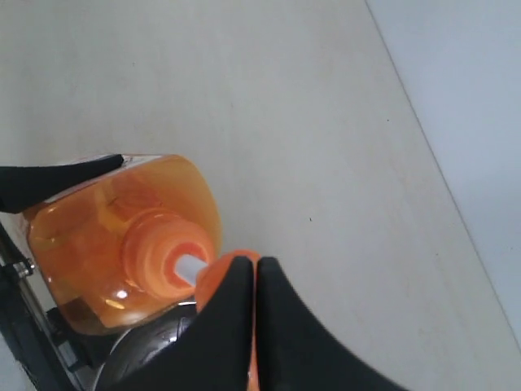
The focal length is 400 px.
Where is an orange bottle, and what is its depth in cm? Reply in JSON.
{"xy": [107, 243], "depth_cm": 19.5}
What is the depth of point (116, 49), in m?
0.443
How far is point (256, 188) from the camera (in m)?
0.424
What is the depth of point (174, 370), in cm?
6.3
